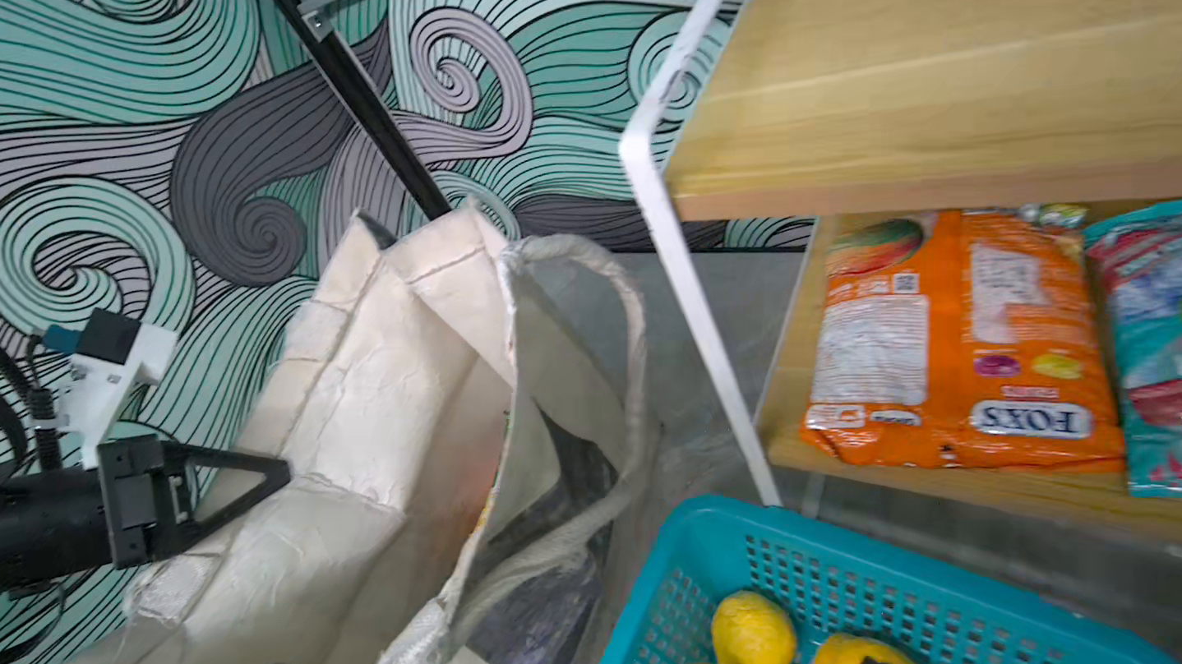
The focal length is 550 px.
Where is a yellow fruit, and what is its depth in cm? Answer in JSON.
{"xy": [752, 627], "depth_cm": 37.0}
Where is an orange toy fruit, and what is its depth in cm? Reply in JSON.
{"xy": [845, 651], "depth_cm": 33.6}
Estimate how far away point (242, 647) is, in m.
0.334
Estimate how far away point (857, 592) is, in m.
0.341
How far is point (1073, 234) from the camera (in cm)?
29.4
